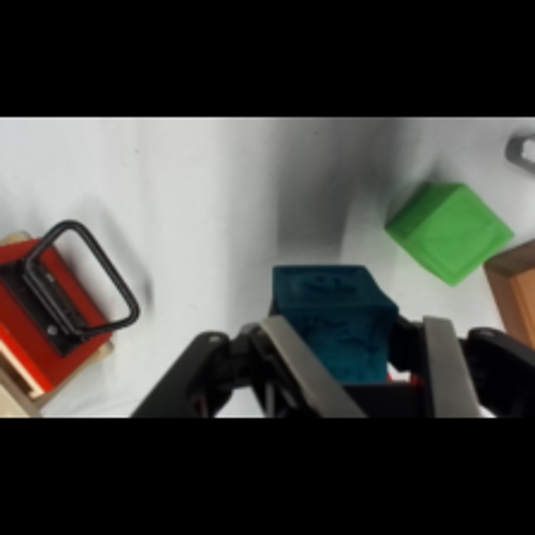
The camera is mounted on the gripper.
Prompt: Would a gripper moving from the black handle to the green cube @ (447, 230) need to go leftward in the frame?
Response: No

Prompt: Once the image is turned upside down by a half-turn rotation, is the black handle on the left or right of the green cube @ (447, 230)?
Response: Right

